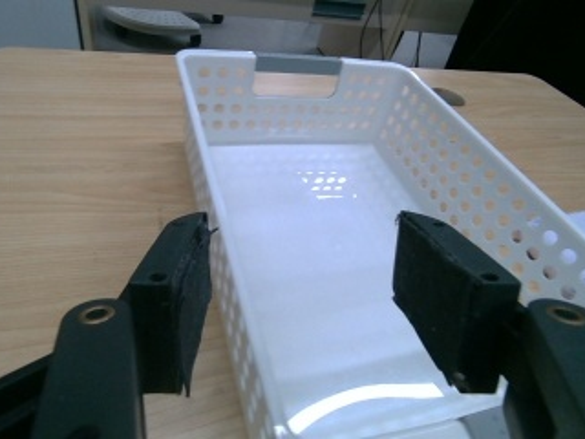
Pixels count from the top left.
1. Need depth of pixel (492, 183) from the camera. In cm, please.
29.1 centimeters.
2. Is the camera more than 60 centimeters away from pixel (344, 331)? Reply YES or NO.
NO.
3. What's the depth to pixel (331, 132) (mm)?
392 millimeters.
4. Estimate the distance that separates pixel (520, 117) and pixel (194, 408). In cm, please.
55.5 centimeters.
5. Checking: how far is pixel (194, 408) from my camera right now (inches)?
7.9 inches.
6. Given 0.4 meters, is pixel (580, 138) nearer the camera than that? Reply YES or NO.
NO.
